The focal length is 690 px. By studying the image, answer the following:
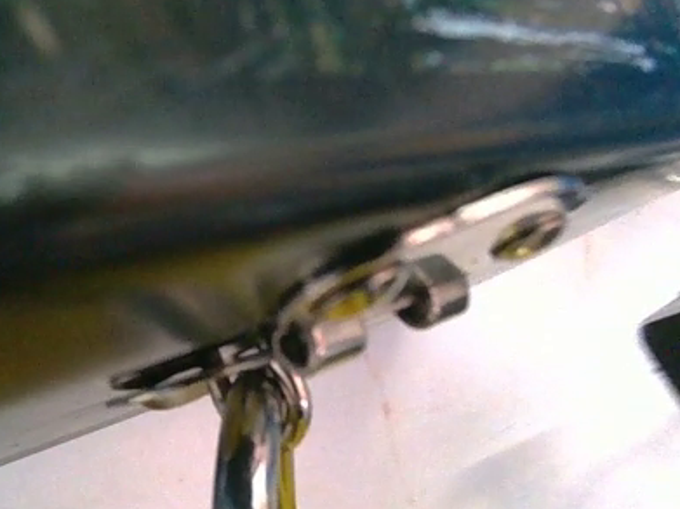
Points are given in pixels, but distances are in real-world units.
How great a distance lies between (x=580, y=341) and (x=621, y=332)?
1.25 inches

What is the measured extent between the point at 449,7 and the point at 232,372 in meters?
0.043

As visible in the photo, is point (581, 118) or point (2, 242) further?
point (581, 118)

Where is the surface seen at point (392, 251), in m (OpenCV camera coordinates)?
(0.004, 0.000, 0.061)

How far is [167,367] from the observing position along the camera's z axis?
0.069 meters

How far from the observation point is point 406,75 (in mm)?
63

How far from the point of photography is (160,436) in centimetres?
12.9

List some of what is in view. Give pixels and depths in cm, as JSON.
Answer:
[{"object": "dark starry-night painted box", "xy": [145, 75], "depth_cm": 4.5}, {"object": "silvery metal hasp", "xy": [397, 292], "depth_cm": 6.8}, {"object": "thin silver U-shaped shackle", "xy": [253, 483], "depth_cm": 5.9}]

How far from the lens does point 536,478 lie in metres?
0.207

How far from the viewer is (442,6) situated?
0.228 feet

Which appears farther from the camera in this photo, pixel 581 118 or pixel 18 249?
pixel 581 118

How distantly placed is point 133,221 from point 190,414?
0.099m

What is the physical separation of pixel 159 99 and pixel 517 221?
4.2 cm

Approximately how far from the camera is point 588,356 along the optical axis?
0.247 m

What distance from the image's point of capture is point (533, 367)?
0.728ft

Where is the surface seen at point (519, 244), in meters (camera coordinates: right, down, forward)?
(0.020, -0.001, 0.081)

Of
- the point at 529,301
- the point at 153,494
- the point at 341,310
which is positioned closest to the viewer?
the point at 341,310

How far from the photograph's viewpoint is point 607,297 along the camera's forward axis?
269 millimetres
